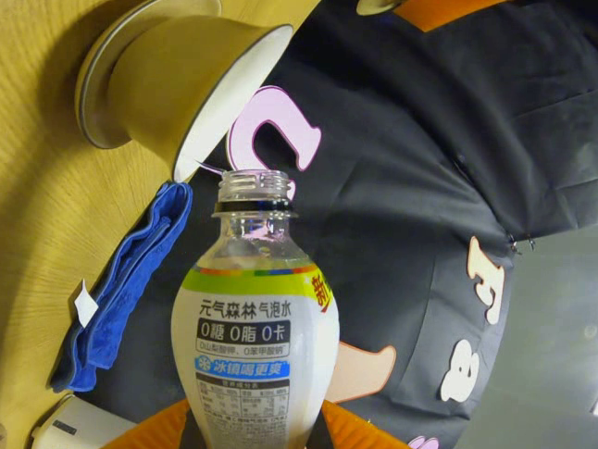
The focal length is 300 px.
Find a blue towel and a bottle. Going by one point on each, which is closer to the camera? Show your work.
Blue towel: at (174, 195), depth ≈ 38.9 cm
Bottle: at (256, 306), depth ≈ 8.2 cm
Compare the depths: 8.2 < 38.9
Closer to the camera: bottle
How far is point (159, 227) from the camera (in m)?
0.37
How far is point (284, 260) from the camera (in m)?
0.09
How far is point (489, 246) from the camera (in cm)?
100.5
